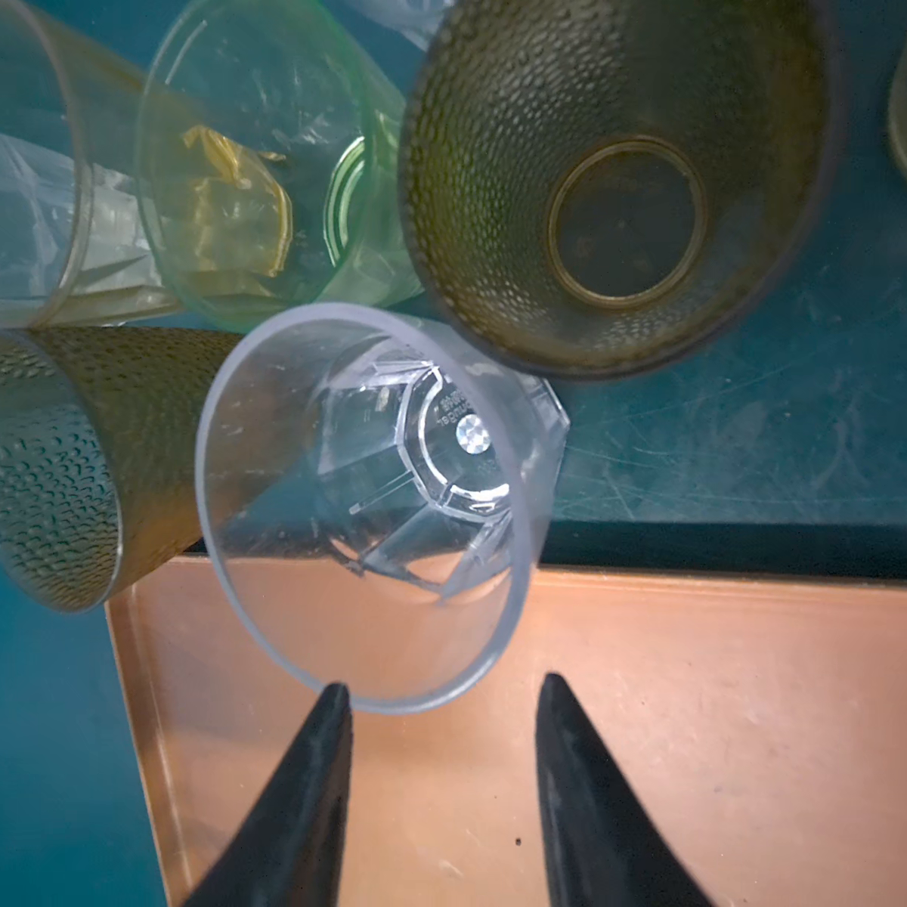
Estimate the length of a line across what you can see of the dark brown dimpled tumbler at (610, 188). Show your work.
Actual span: about 7.0 cm
Edge pixels: (400, 188), (826, 188)
Span in the image = 826 - 400 = 426 px
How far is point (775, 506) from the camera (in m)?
0.152
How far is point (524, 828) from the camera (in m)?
0.200
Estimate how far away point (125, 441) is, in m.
0.128
